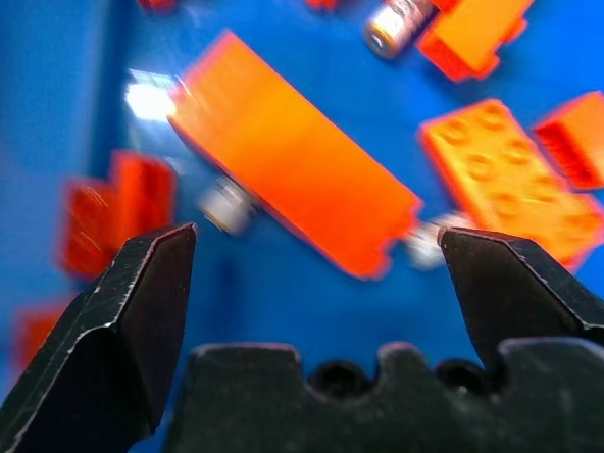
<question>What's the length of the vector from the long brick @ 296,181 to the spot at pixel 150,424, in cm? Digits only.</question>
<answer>7.1</answer>
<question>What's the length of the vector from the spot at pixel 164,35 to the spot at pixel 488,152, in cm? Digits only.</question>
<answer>10.9</answer>
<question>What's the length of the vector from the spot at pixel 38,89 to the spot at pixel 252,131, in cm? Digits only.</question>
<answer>6.7</answer>
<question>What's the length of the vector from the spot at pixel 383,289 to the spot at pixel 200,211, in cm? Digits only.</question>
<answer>6.3</answer>
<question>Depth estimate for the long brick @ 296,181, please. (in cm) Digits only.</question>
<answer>11.5</answer>
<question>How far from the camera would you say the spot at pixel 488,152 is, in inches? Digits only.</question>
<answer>5.1</answer>
